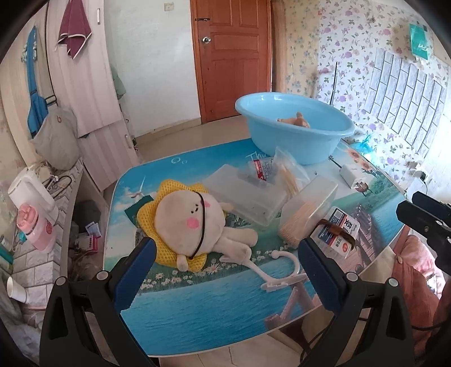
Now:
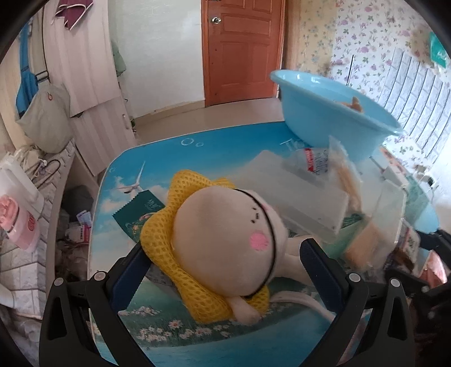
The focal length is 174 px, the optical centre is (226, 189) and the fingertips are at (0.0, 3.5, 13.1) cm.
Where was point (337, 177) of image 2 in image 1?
[281, 178]
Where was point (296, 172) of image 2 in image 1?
[245, 178]
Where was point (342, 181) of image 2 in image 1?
[285, 181]
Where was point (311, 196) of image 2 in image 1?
[252, 193]
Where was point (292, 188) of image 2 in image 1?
[239, 188]
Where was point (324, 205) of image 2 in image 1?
[261, 199]
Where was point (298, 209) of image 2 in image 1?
[240, 202]
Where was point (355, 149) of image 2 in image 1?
[305, 155]
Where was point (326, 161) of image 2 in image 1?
[273, 167]
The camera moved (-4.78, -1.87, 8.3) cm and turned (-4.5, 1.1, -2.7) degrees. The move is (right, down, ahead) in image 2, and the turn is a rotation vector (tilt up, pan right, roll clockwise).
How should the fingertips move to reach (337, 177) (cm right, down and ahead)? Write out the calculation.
In image 1: (281, 178)
Lens distortion: too large to triangulate
Estimated depth ≈ 16.3 cm
Right of the camera ≈ 12.2 cm
Down from the camera ≈ -1.3 cm
Offset = (right, down, depth) − fingertips = (12.2, -1.3, 16.3) − (0.0, 3.5, 13.1) = (12.2, -4.8, 3.2) cm
Between the fingers? no
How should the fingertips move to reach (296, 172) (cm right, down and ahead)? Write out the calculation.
In image 1: (245, 178)
Lens distortion: too large to triangulate
Estimated depth ≈ 16.8 cm
Right of the camera ≈ 7.1 cm
Down from the camera ≈ -1.7 cm
Offset = (right, down, depth) − fingertips = (7.1, -1.7, 16.8) − (0.0, 3.5, 13.1) = (7.1, -5.2, 3.7) cm
Between the fingers? no
